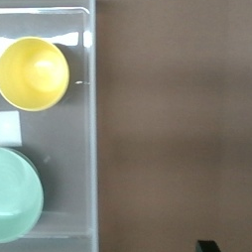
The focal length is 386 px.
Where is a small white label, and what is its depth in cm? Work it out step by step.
Position in the image: (6, 129)
Endpoints: (5, 111), (7, 146)
Size in the image = sqrt((7 - 5)^2 + (146 - 111)^2) = 35 px
True size ≈ 4.7 cm
Depth = focal length * true size / size in the image = 386 * 4.7 / 35 = 51.8 cm
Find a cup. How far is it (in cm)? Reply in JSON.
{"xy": [33, 73], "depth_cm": 47.3}
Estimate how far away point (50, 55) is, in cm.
47.3
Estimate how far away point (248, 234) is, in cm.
50.8
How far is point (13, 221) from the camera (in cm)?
49.8
